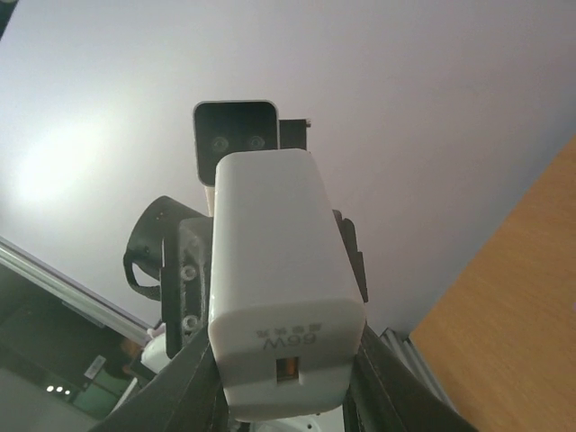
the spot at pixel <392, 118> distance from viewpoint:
65.2 cm
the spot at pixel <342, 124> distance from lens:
65.5 cm
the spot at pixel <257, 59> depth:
62.8 cm
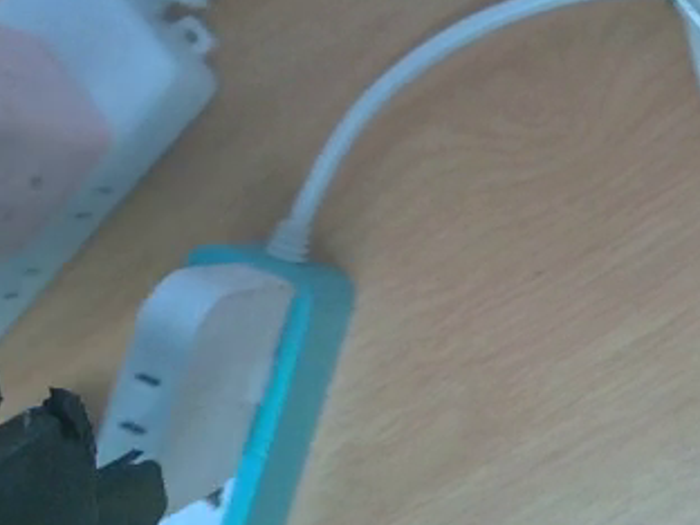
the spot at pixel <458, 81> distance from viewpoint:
28.6 cm
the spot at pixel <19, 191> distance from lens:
29.5 cm
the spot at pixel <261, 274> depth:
25.6 cm
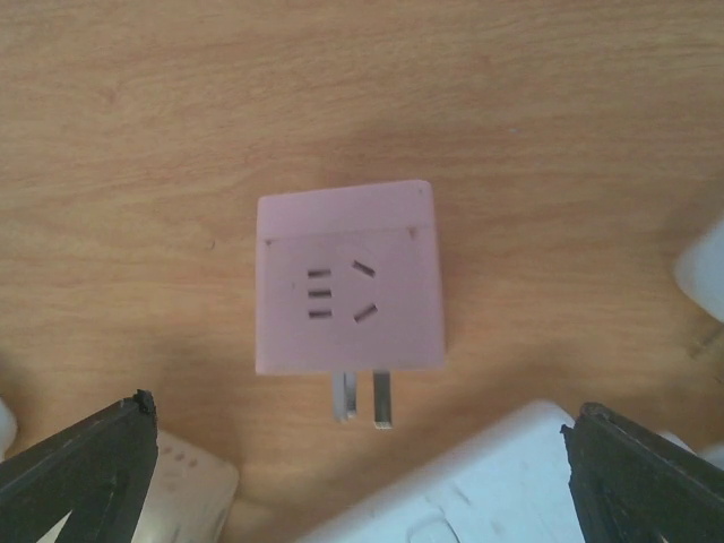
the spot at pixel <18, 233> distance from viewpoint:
23.9 cm
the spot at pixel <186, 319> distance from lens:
21.0 cm
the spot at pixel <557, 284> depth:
18.1 cm
